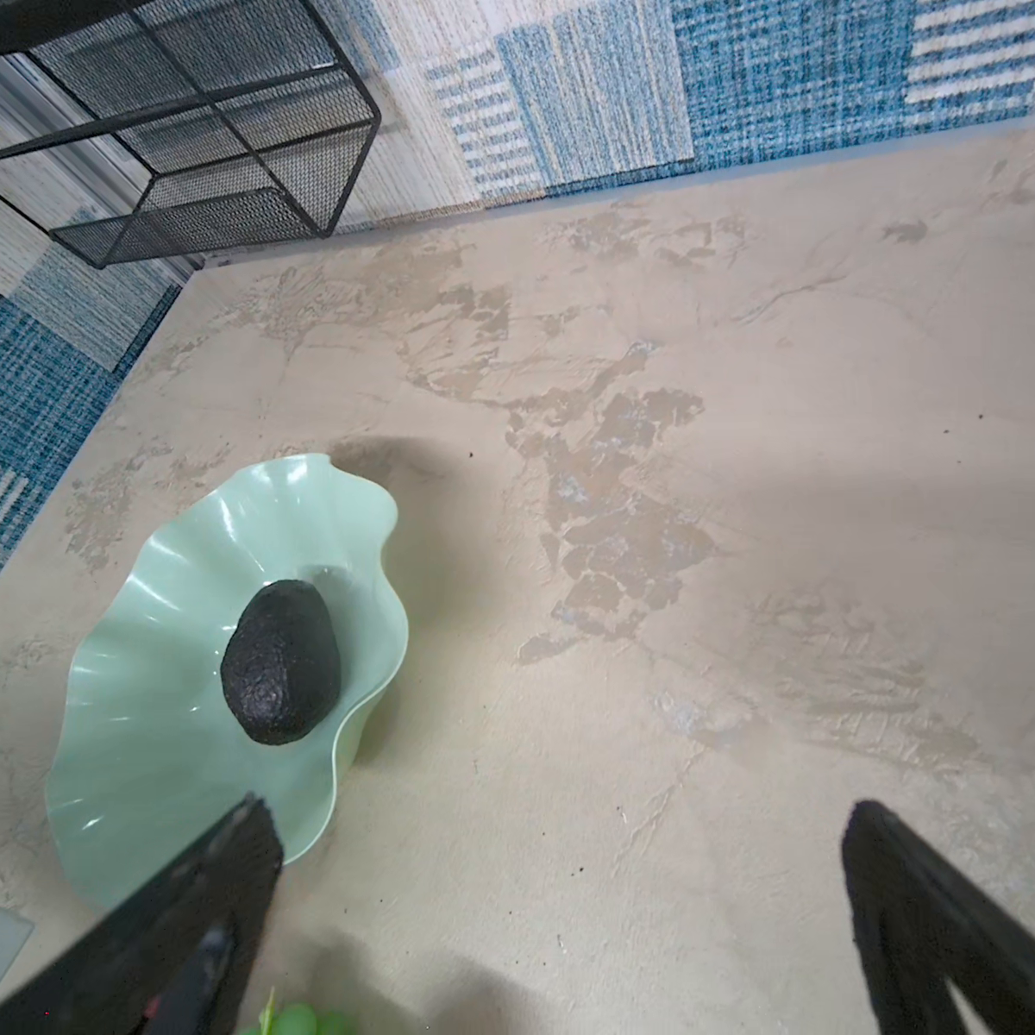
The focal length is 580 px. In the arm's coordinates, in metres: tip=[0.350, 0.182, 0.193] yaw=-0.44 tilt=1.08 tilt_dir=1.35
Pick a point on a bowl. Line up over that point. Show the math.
Bowl: pixel (157, 763)
Spot straight below the gripper: (718, 880)
Offset right in the picture ~ -0.302 m
Offset up in the picture ~ 0.058 m
Picture right, in the arm's axes = (cos(yaw), sin(yaw)) = (cos(-0.44), sin(-0.44)) = (0.905, -0.426)
Picture up, in the arm's axes = (-sin(yaw), cos(yaw)) = (0.426, 0.905)
Move = offset right * picture right + offset up * picture up = -0.302 * (0.905, -0.426) + 0.058 * (0.426, 0.905) = (-0.249, 0.181) m
Target = tip + move = (0.350, 0.182) + (-0.249, 0.181) = (0.101, 0.363) m
Distance to move = sqrt((-0.249)**2 + 0.181**2) = 0.308 m
Lined up already (within 0.02 m)? 0.308 >= 0.02, so no
